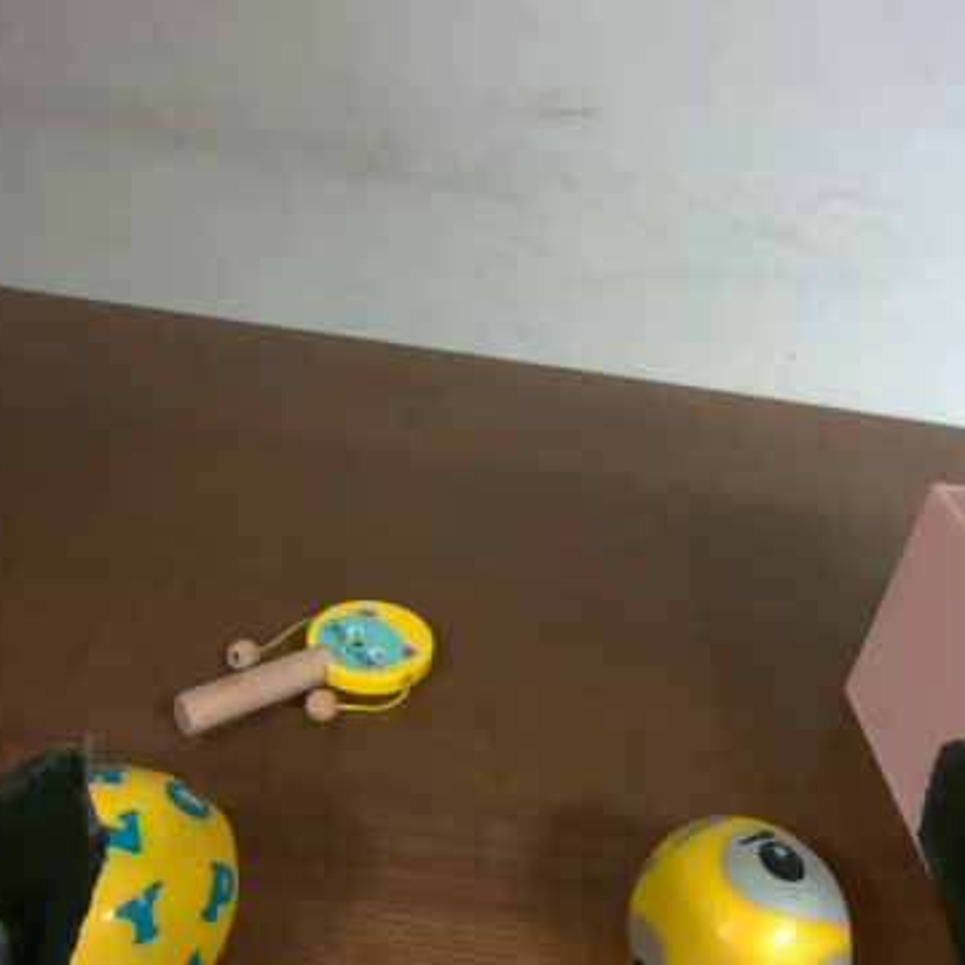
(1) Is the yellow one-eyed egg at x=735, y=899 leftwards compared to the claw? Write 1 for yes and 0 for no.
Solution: 0
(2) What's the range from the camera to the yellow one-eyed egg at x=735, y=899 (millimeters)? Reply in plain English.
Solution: The distance between the lens and the yellow one-eyed egg at x=735, y=899 is 216 millimeters.
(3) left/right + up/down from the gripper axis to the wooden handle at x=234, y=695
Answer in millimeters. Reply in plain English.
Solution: The sideways and vertical offset from the gripper's axis to the wooden handle at x=234, y=695 is 100 millimeters left and 128 millimeters down.
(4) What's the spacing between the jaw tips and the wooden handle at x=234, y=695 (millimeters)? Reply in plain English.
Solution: Distance from the fingertips to the wooden handle at x=234, y=695: 236 millimeters.
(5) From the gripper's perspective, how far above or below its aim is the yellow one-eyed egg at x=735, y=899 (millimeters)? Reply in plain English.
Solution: In tool coordinates, the vertical delta from the gripper's pointing axis to the yellow one-eyed egg at x=735, y=899 is 115 millimeters down.
